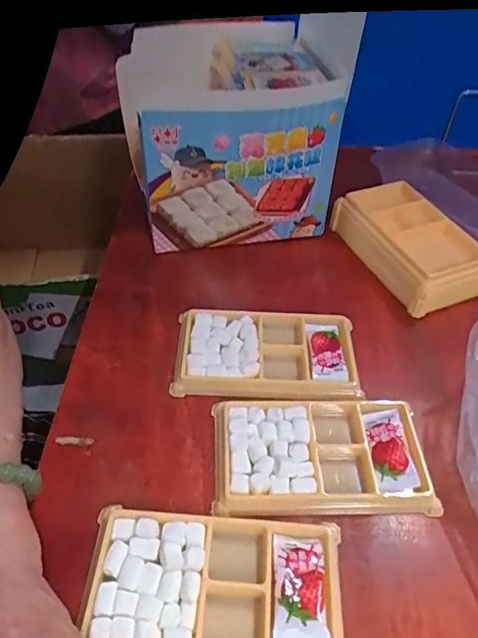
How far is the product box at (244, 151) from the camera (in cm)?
46.5
